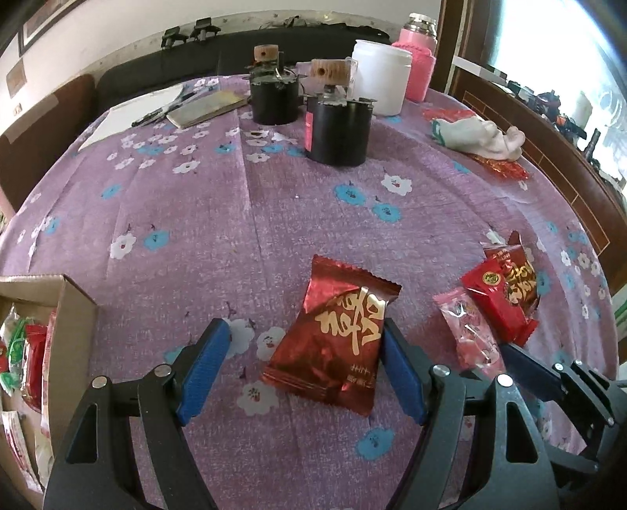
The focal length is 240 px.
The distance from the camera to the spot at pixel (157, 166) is 20.0 centimeters.
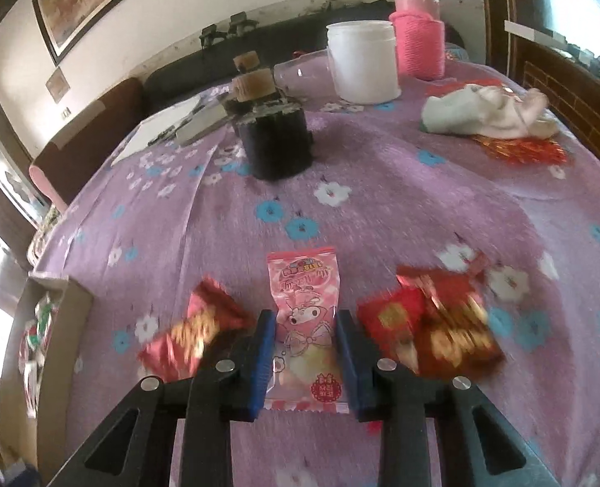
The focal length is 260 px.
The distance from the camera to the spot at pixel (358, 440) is 9.0 centimeters.
